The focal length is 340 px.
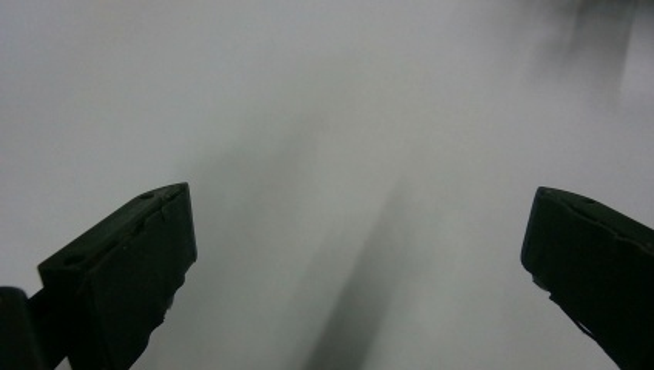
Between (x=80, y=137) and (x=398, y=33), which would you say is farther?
(x=398, y=33)

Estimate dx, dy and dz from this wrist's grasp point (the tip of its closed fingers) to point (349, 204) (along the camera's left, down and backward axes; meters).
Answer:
(-0.002, 0.002, -0.062)

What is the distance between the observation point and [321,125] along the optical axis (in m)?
0.19

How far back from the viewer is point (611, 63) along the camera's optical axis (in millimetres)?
236

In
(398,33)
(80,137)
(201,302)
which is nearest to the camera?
(201,302)

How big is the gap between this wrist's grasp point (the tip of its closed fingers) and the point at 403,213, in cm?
7.0

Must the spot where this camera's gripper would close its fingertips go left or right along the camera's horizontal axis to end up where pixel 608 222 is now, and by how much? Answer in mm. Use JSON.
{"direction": "right", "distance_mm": 47}

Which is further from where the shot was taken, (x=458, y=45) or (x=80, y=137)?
(x=458, y=45)

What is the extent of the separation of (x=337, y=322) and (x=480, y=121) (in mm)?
146

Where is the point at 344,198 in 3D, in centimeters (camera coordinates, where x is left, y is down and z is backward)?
(-0.9, 0.7, -17.7)

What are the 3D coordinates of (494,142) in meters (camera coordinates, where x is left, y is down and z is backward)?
(-0.100, -0.026, -0.200)

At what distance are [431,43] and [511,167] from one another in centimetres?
10.0

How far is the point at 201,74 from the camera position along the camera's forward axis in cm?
20.1

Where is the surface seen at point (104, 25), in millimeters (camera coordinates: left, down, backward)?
(141, -101, -209)

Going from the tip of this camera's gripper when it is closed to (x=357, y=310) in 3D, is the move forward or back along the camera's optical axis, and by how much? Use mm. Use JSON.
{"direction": "forward", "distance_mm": 41}

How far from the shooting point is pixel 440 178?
18.7cm

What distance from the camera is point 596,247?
0.220 feet

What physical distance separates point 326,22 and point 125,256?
0.21 meters

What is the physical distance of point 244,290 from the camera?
0.15m

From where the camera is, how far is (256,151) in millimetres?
183

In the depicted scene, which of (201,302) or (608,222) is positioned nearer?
(608,222)

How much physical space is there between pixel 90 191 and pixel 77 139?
33 millimetres

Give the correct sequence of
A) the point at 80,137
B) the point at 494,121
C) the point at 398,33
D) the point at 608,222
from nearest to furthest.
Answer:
the point at 608,222 → the point at 80,137 → the point at 494,121 → the point at 398,33

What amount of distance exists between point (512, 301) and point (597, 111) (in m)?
0.15

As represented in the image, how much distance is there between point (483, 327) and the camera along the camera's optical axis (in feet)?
0.51

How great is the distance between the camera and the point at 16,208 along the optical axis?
0.16 meters

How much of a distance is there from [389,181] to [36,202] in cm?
17.7
